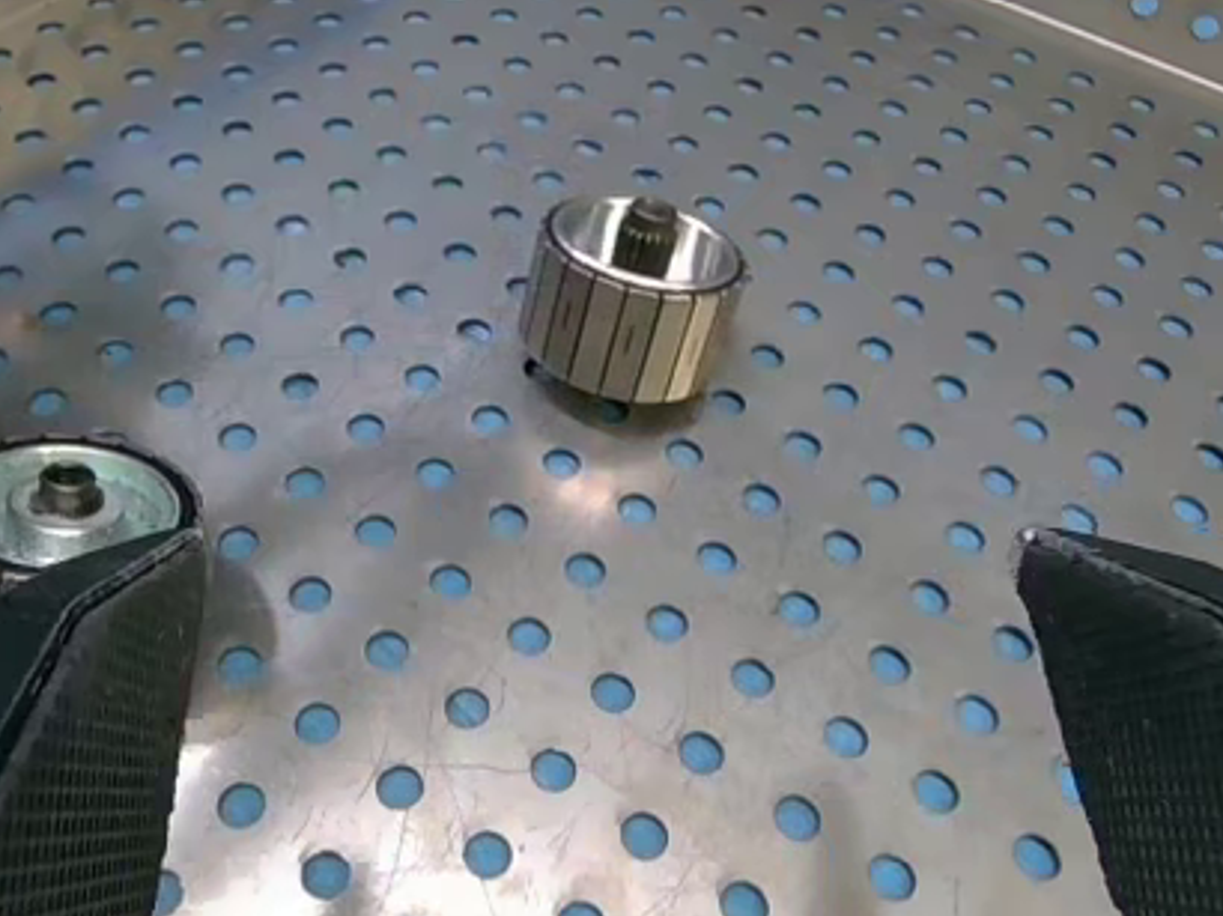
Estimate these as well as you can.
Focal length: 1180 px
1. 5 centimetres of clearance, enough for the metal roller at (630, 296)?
yes
